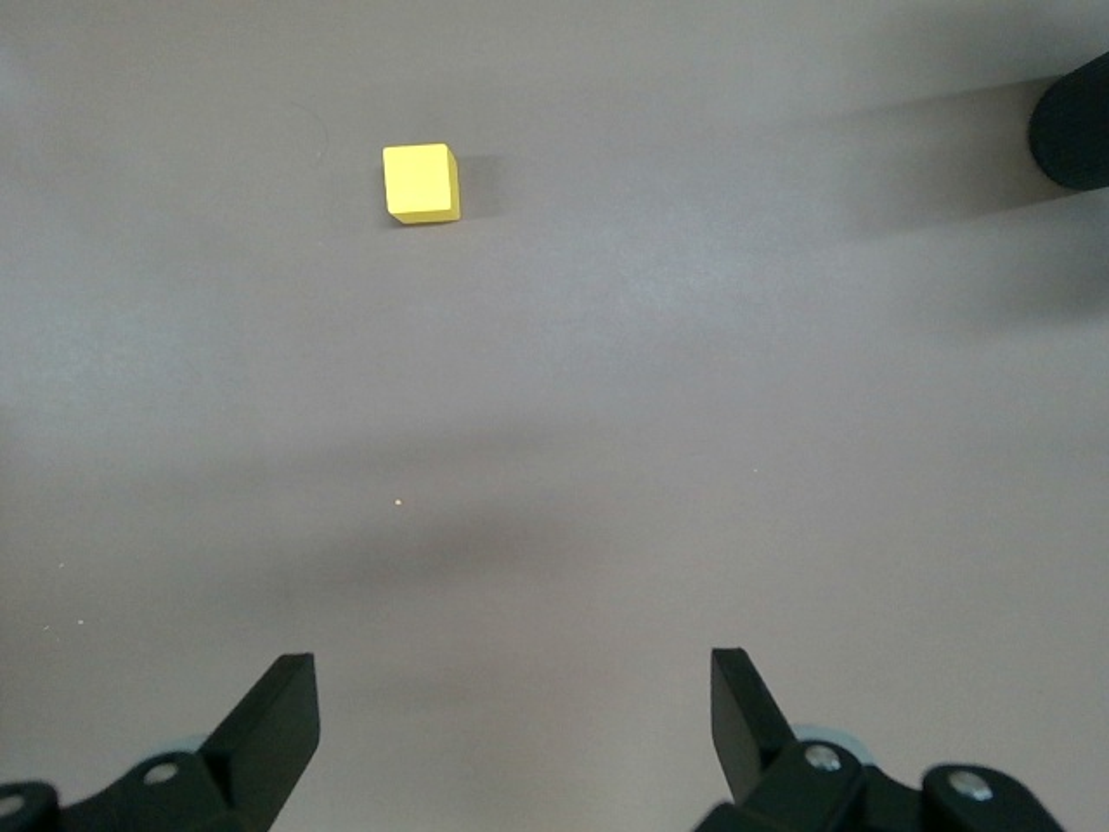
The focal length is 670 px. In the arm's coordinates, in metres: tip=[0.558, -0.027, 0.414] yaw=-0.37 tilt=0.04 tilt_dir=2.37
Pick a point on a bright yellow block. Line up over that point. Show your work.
Bright yellow block: pixel (421, 172)
Where the gripper would land: (560, 440)
Error right in the image ≈ -0.099 m
Error up in the image ≈ 0.209 m
Image right, in the arm's axes = (cos(yaw), sin(yaw)) = (cos(-0.37), sin(-0.37)) = (0.932, -0.362)
Image up, in the arm's axes = (-sin(yaw), cos(yaw)) = (0.362, 0.932)
Move = error right × image right + error up × image up = -0.099 × (0.932, -0.362) + 0.209 × (0.362, 0.932) = (-0.017, 0.231) m
Goal = tip + move = (0.558, -0.027) + (-0.017, 0.231) = (0.541, 0.204) m
Distance to move = √((-0.017)² + 0.231²) = 0.232 m
Already lined up (within 0.02 m)? 0.232 ≥ 0.02, so no
